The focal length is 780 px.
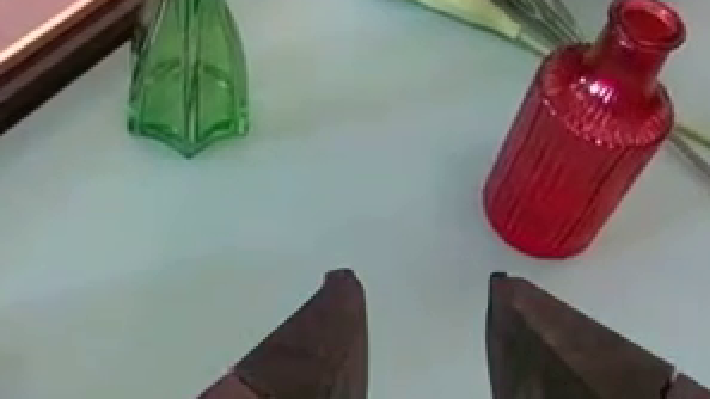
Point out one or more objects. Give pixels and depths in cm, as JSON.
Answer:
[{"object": "green vase", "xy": [187, 37], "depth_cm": 33.5}]

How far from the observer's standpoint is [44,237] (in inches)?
13.28

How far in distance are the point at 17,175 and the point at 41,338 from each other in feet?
0.274

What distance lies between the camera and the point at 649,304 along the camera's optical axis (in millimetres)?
363

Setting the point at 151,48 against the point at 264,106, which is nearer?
the point at 151,48

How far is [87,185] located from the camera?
0.356 meters

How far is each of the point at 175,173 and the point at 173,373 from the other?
10.0cm

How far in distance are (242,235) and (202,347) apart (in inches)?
2.25

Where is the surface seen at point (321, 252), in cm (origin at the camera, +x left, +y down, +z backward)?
(1.5, 2.4, -35.4)

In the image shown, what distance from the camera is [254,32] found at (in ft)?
1.406

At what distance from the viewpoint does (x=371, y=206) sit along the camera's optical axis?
37.2cm

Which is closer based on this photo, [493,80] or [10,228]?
[10,228]

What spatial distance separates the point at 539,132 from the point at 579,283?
0.084 m

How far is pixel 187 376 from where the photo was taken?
311mm

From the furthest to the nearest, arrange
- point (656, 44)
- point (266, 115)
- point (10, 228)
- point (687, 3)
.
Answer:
point (687, 3)
point (266, 115)
point (10, 228)
point (656, 44)

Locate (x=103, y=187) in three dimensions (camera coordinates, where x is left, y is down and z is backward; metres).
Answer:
(0.115, -0.006, -0.356)

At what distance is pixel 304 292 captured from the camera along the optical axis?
1.116ft

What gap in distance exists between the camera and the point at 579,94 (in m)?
0.305
